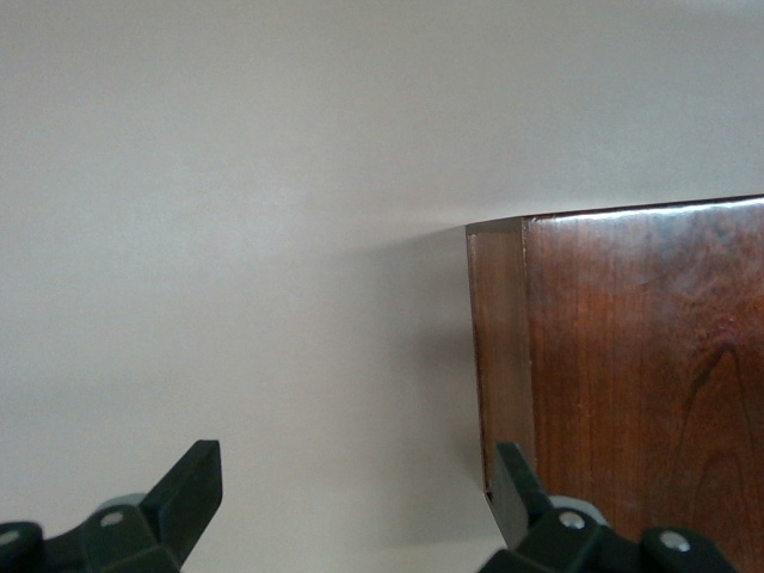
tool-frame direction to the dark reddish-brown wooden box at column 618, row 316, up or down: Up.
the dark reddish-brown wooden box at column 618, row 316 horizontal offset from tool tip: 19.1 centimetres to the right.
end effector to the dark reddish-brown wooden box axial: 19.7 centimetres.
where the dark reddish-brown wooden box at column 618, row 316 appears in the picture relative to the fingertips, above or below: Above.
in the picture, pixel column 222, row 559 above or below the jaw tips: Below.
